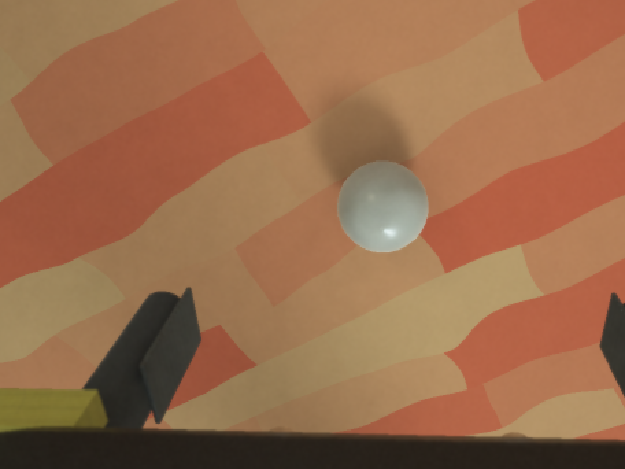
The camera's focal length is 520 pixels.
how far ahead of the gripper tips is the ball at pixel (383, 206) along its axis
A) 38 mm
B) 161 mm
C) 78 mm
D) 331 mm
C)
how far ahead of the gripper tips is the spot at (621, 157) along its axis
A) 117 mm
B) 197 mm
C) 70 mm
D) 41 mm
A)
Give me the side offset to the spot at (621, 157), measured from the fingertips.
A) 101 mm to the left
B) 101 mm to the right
B)
